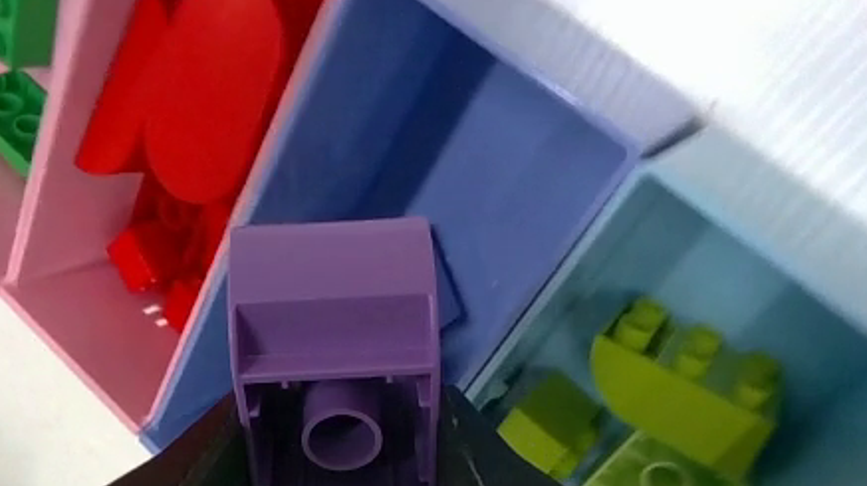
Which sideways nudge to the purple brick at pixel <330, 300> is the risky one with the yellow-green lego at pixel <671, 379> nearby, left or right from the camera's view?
Right.

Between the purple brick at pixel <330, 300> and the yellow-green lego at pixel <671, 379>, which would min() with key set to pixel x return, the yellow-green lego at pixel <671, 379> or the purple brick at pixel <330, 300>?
The purple brick.

